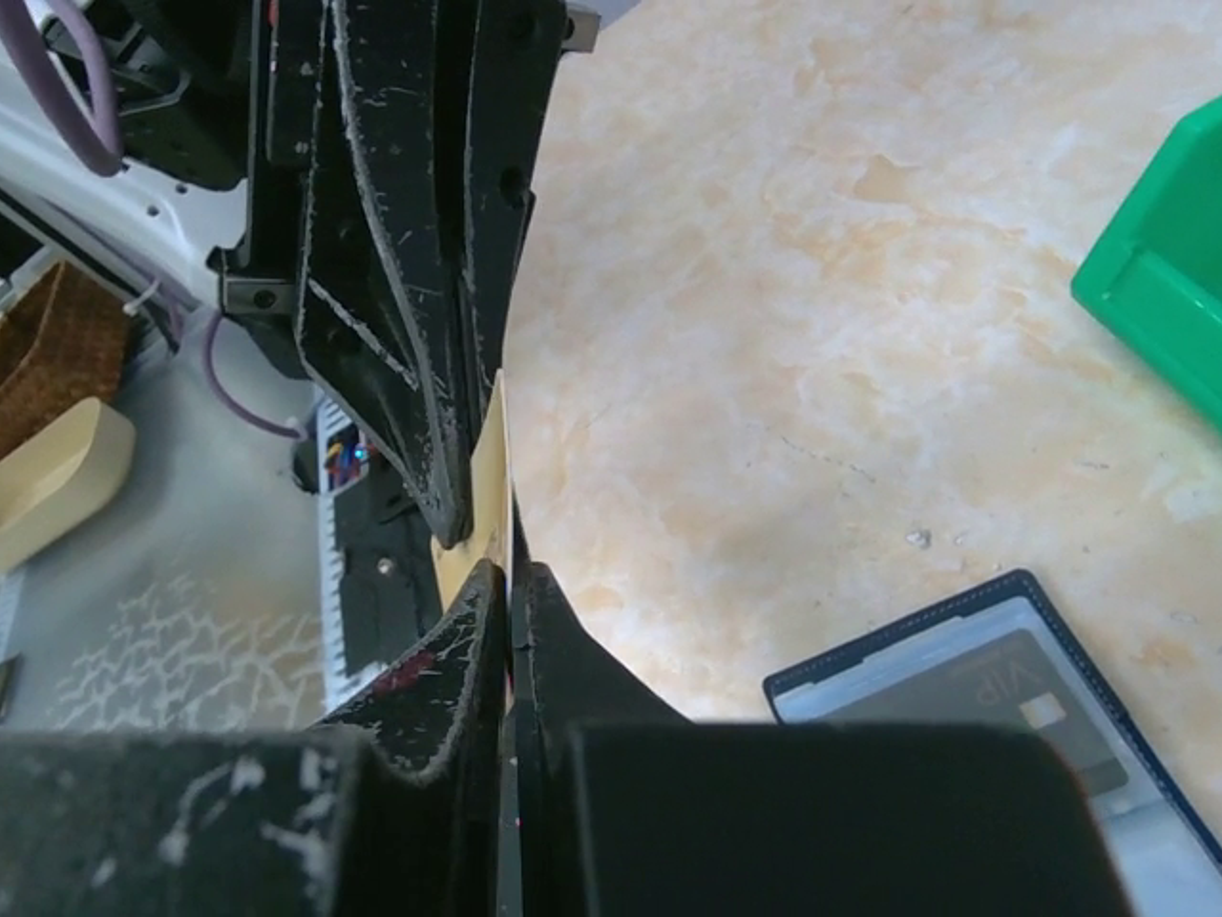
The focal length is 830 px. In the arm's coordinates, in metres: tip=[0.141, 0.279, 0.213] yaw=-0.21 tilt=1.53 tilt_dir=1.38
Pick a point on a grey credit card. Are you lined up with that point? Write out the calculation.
Grey credit card: pixel (995, 686)
Spot straight below the gripper: (817, 824)
Gap right in the image ≈ 0.069 m
Gap up in the image ≈ 0.031 m
Image right, in the arm's axes = (cos(yaw), sin(yaw)) = (cos(-0.21), sin(-0.21)) = (0.978, -0.208)
Image up, in the arm's axes = (-sin(yaw), cos(yaw)) = (0.208, 0.978)
Move = gap right × image right + gap up × image up = 0.069 × (0.978, -0.208) + 0.031 × (0.208, 0.978) = (0.074, 0.016) m
Target = tip + move = (0.141, 0.279) + (0.074, 0.016) = (0.215, 0.295) m
Length of the move = √(0.074² + 0.016²) = 0.076 m
Lined up (within 0.02 m)? 0.076 ≥ 0.02, so no
